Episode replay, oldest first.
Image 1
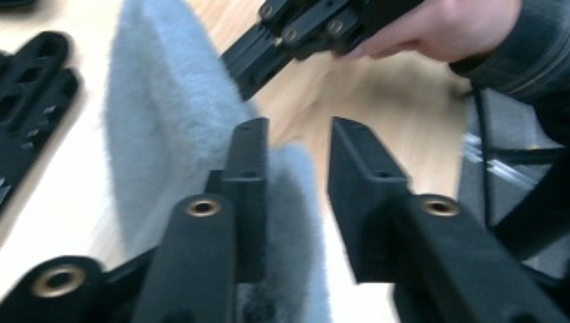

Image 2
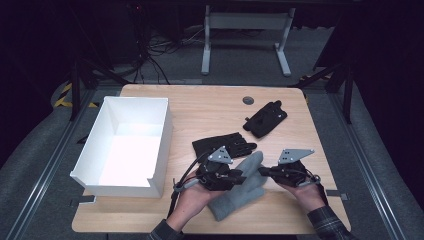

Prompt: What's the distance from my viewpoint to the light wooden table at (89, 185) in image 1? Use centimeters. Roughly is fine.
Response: Its depth is about 20 centimeters.

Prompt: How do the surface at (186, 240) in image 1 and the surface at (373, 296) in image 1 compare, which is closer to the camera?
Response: It's the surface at (186, 240) in image 1.

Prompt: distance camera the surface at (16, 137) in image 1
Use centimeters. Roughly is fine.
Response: Depth: 19 centimeters.

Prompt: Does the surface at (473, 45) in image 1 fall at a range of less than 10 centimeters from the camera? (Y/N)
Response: N

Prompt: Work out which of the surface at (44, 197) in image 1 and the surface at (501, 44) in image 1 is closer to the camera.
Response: The surface at (44, 197) in image 1, it seems.

